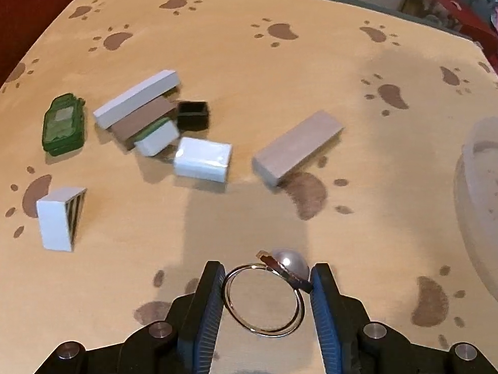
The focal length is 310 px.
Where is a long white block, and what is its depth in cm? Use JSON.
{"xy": [114, 110], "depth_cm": 25.6}
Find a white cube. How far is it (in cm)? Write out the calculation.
Pixel: (198, 158)
Endpoints: (175, 154), (228, 164)
Size in the image = √((228 - 175)² + (164 - 154)²) = 54 px
Real size ≈ 4.3 cm
Depth = focal length × real size / size in the image = 310 × 4.3 / 54 = 24.7 cm
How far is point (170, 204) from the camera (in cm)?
24.1
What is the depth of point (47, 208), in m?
0.199
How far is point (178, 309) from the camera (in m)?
0.090
